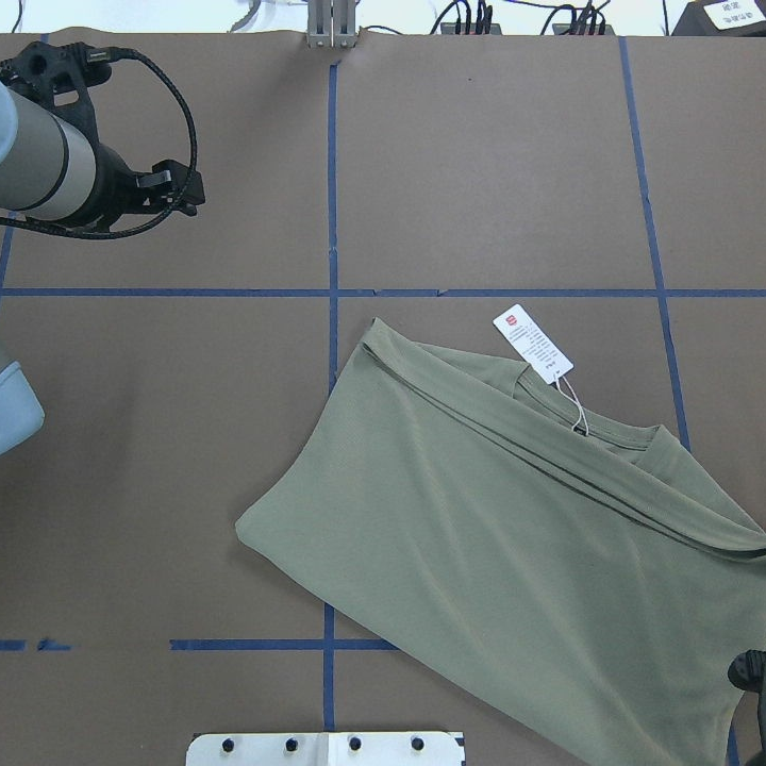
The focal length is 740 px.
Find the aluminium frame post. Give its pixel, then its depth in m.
(331, 23), 0.994 m
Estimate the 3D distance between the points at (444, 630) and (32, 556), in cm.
43.7
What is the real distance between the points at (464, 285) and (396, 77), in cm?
33.2
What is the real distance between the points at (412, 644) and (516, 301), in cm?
41.4
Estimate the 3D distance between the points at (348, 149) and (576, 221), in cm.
30.7
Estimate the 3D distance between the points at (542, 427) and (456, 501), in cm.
12.7
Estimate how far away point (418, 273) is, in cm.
90.7
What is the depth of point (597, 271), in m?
0.91
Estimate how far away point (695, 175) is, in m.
0.97
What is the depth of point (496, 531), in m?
0.79
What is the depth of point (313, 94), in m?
1.00
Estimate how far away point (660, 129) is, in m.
0.99
